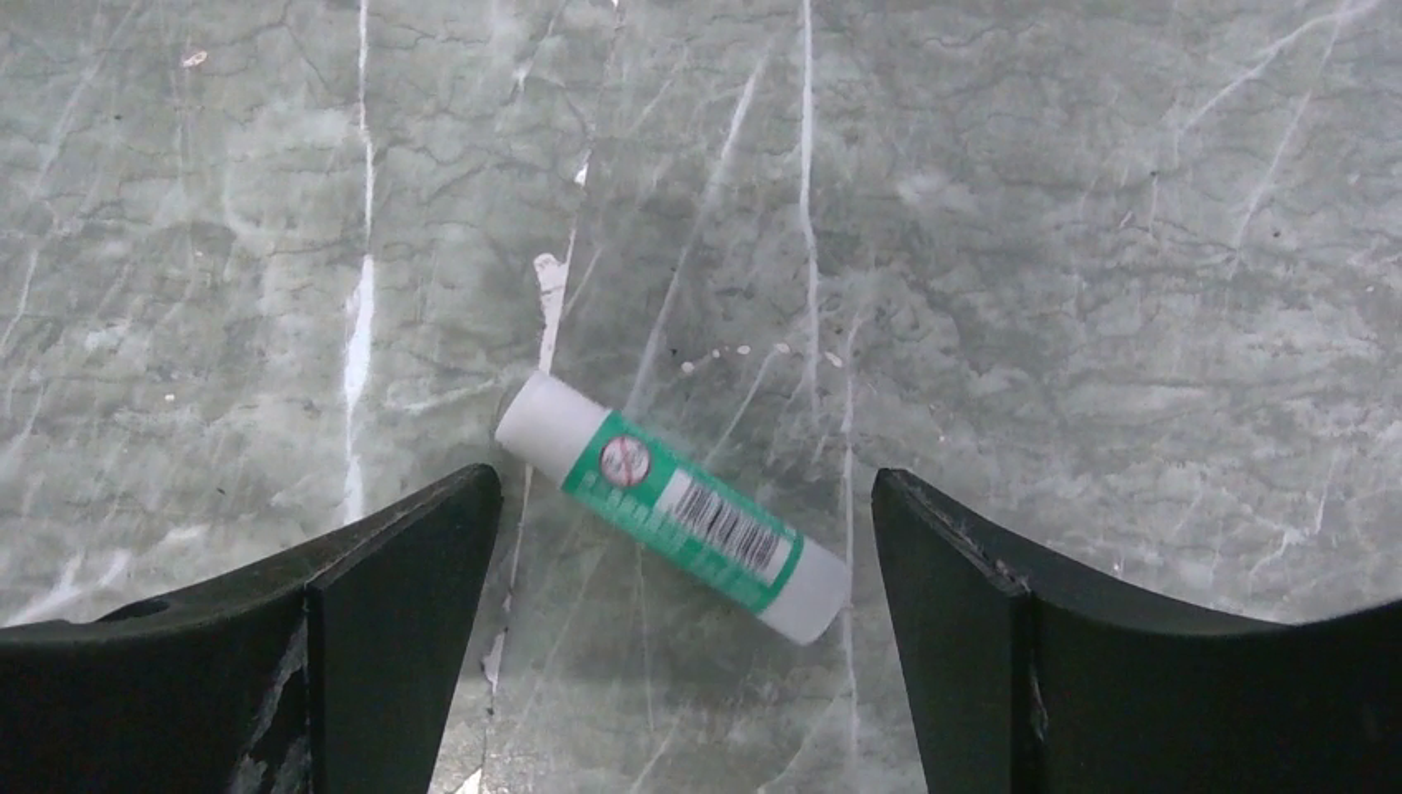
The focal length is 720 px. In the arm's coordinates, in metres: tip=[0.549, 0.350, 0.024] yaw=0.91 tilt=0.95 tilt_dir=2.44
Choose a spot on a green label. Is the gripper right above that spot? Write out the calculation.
Green label: pixel (635, 483)
Going straight down, the gripper lands at: (686, 483)
Error right in the picture: about -0.011 m
Error up in the picture: about 0.001 m
Picture right, in the arm's axes = (cos(yaw), sin(yaw)) = (cos(0.91), sin(0.91)) = (0.614, 0.790)
Picture up, in the arm's axes = (-sin(yaw), cos(yaw)) = (-0.790, 0.614)
Move = error right * picture right + error up * picture up = -0.011 * (0.614, 0.790) + 0.001 * (-0.790, 0.614) = (-0.008, -0.008) m
New position = tip + move = (0.549, 0.350) + (-0.008, -0.008) = (0.541, 0.342) m
Distance to move = sqrt((-0.008)^2 + (-0.008)^2) = 0.011 m
Lined up (within 0.02 m)? 0.011 < 0.02, so yes
